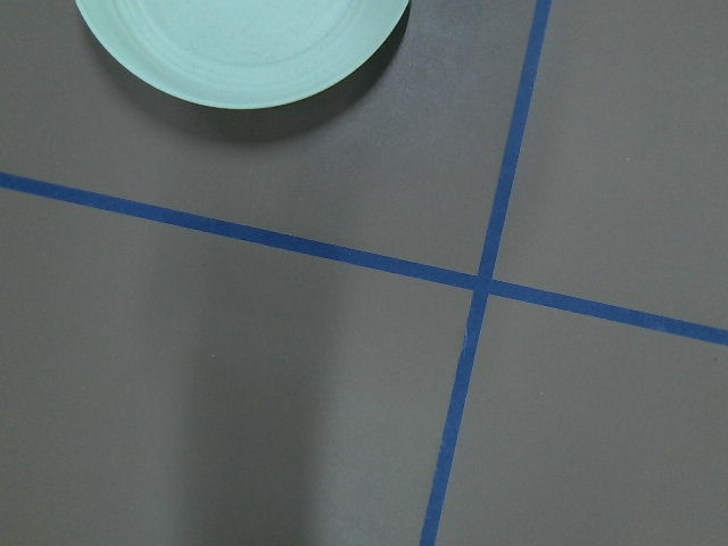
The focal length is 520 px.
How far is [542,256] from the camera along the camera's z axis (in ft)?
1.170

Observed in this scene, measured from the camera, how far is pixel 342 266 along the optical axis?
357 millimetres

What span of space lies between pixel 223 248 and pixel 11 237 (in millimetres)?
144

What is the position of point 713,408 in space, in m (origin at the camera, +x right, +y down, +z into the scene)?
(0.238, 0.094, 0.356)

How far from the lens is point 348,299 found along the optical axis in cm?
35.6

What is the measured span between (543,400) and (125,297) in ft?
0.956

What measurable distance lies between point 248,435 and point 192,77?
0.240 metres

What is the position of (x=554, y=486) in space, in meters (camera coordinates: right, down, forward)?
(0.129, 0.146, 0.355)

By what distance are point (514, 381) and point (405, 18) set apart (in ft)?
0.848

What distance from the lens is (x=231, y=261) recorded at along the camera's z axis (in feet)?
1.169

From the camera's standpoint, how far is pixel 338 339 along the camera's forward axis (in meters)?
0.356

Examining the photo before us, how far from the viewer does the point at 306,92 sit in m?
0.330

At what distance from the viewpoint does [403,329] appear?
1.168 ft

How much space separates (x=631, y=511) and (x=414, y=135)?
0.295 meters

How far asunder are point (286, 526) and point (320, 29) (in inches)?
13.20

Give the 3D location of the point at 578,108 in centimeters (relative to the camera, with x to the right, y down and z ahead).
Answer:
(14.6, -11.1, 35.8)

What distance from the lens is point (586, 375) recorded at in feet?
1.167

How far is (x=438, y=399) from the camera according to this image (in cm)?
35.5
